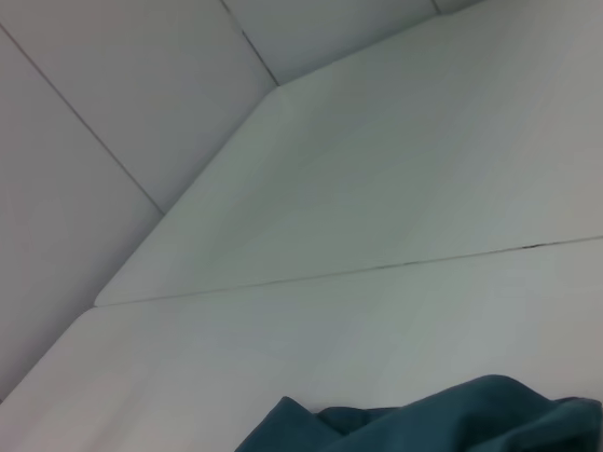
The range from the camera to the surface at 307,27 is 120.2 centimeters.
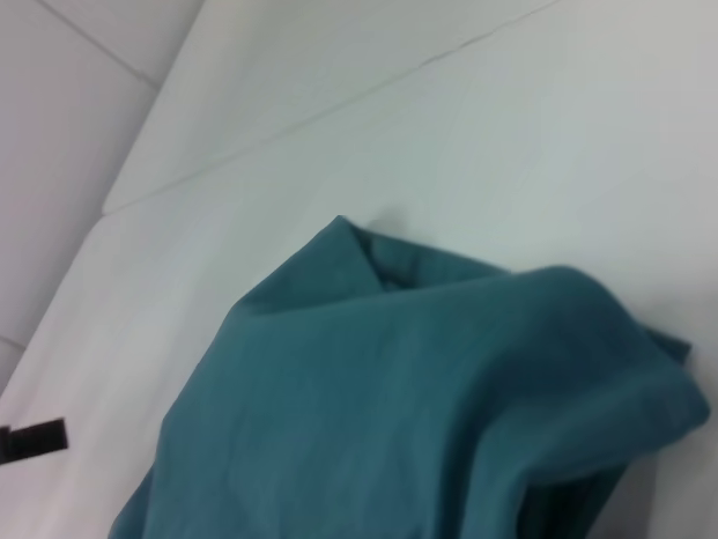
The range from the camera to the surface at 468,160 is 38.4 centimeters.
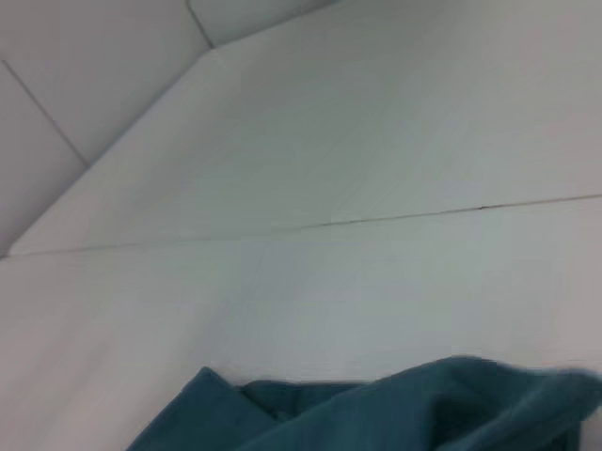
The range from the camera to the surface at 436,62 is 62.7 centimeters.
